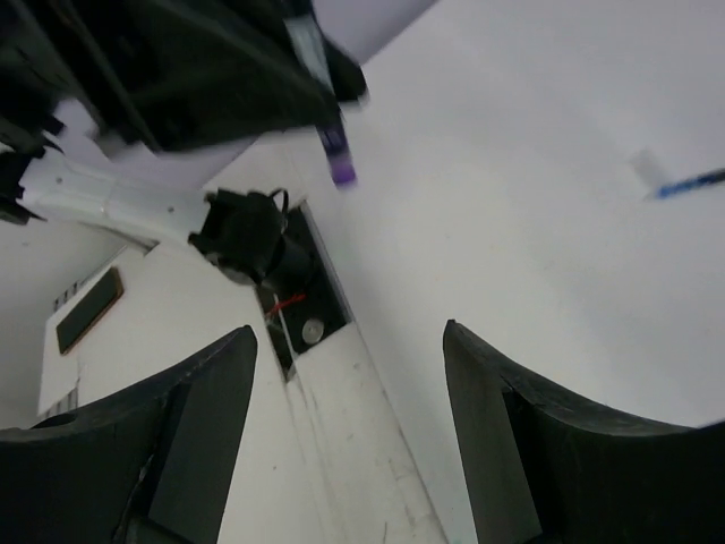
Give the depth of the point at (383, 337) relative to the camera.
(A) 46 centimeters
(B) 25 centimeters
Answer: A
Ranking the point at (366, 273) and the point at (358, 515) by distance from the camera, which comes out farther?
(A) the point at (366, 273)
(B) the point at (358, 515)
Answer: A
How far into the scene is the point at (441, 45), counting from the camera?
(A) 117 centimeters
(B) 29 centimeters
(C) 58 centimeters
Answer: C
